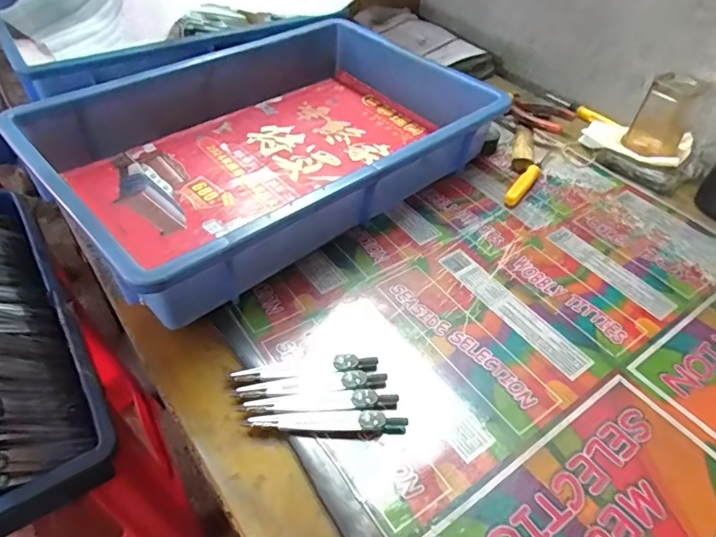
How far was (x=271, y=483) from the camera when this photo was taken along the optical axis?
0.319 meters

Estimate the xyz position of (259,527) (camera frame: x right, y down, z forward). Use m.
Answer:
(-0.060, 0.156, 0.300)

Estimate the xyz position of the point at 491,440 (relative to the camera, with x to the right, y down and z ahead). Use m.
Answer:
(0.093, 0.120, 0.346)

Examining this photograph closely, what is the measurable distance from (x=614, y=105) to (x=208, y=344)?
1.899ft

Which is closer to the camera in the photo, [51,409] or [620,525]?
[620,525]

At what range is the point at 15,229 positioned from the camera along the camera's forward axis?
0.642m

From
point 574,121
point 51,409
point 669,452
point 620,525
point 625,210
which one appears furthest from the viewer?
point 574,121

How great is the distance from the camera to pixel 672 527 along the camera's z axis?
1.032 feet

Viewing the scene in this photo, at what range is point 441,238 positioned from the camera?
48.9cm

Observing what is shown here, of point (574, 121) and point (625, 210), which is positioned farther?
point (574, 121)

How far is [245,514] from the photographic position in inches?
12.00

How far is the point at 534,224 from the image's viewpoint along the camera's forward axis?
0.511 metres

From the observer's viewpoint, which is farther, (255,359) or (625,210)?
(625,210)

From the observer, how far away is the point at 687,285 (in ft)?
1.517

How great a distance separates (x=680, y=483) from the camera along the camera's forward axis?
0.334 meters

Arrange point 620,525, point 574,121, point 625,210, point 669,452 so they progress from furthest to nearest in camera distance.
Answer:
point 574,121, point 625,210, point 669,452, point 620,525

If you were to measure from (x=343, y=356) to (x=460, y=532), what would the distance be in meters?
0.141

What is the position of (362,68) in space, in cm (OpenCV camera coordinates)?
(0.6, -27.6, 68.3)

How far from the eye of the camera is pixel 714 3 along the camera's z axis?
1.707ft

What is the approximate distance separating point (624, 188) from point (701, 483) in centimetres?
33.6

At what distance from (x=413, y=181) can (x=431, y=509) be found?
30.3 cm

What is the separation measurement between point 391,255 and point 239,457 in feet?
0.741

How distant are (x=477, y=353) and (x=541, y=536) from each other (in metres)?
0.134
